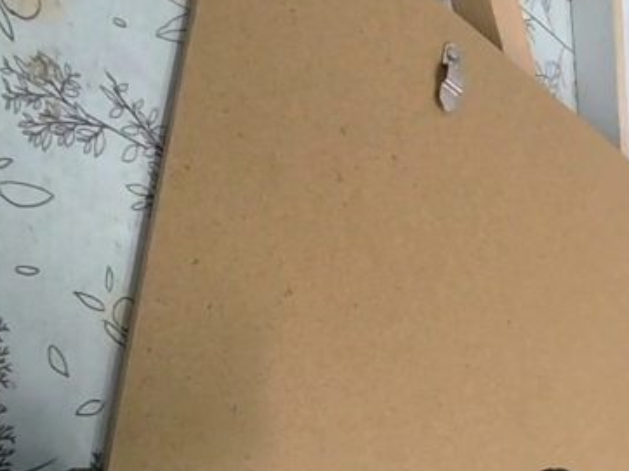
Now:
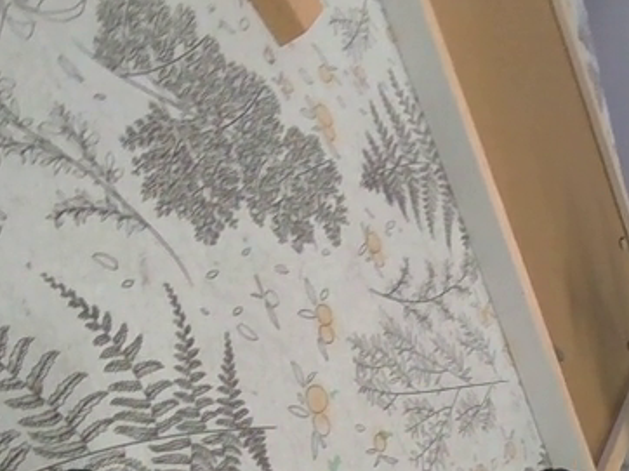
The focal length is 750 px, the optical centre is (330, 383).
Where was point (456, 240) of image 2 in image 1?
hidden
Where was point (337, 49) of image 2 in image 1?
hidden
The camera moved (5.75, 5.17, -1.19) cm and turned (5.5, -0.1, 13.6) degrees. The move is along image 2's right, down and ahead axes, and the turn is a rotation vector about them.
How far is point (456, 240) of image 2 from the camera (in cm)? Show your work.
Match in image 1: hidden, so can't triangulate
Depth: about 41.6 cm
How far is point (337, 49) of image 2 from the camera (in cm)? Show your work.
Match in image 1: hidden, so can't triangulate
Depth: about 35.2 cm
